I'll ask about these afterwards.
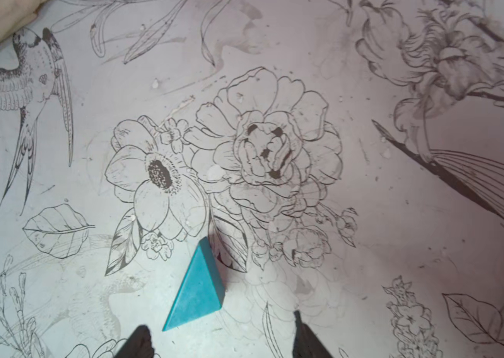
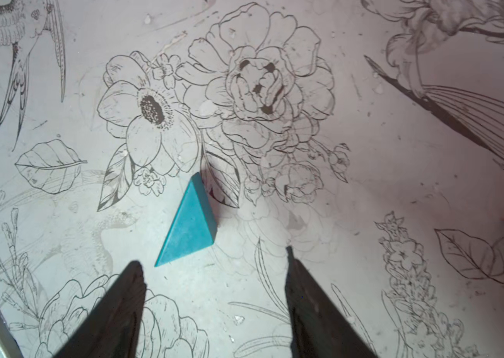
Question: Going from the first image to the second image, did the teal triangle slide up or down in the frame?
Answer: up

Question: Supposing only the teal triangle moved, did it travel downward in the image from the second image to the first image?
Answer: yes

